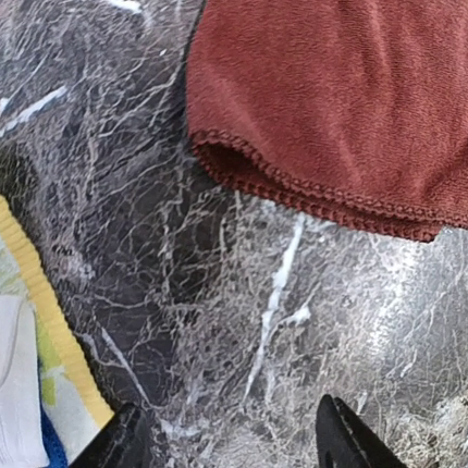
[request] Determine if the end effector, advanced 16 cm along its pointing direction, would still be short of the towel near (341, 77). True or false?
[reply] false
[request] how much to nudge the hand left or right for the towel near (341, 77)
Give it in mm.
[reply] Lining my fingers up with the towel near (341, 77) takes a sideways move of 49 mm to the right.
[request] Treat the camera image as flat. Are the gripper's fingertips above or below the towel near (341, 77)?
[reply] In the camera image, the gripper's fingertips are below the towel near (341, 77).
